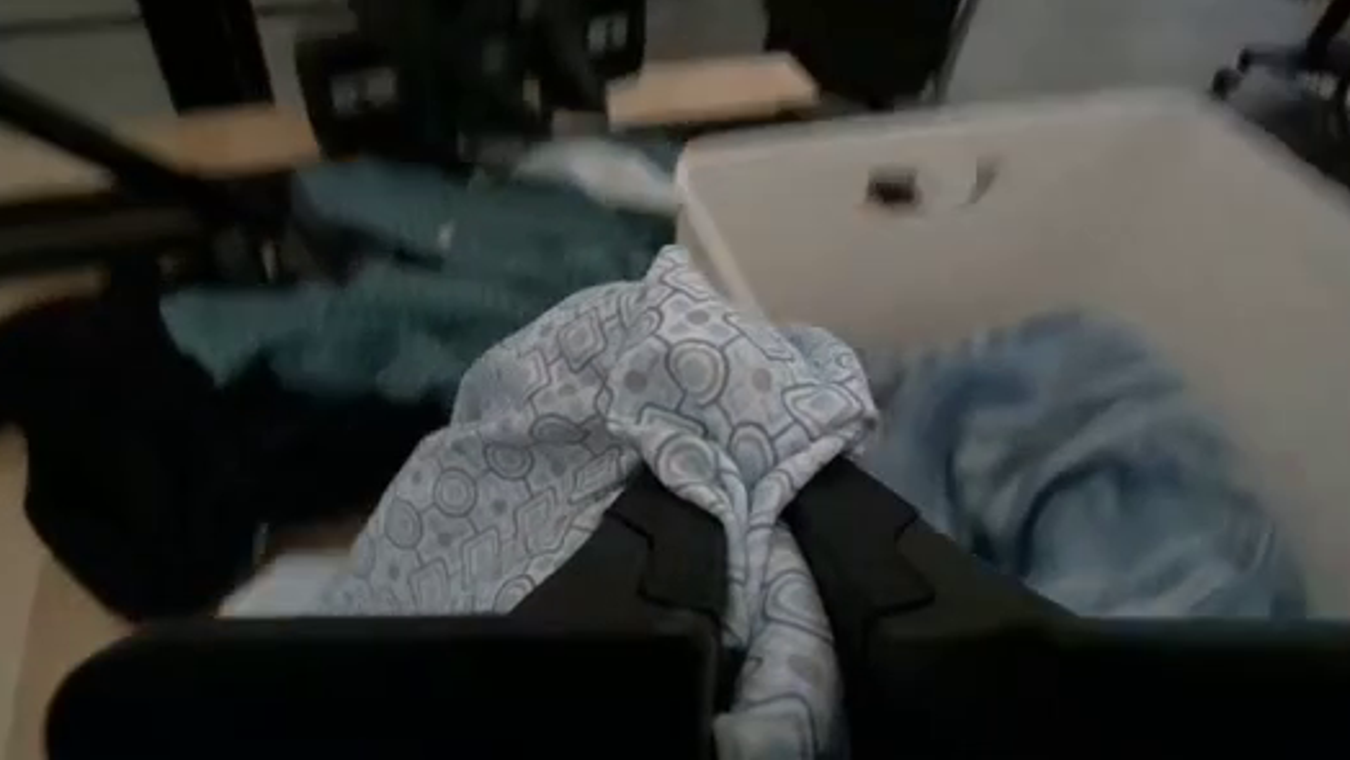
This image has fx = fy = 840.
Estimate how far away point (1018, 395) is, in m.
0.347
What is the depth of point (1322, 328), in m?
0.394
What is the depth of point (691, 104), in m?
0.772
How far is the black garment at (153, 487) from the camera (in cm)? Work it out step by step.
Real span ≈ 12.2 cm
Edges: (107, 604), (200, 372)
Apparent span = sqrt((200 - 107)^2 + (604 - 372)^2) = 250 px
Distance = focal length * real span / apparent span = 840 * 12.2 / 250 = 41.0 cm
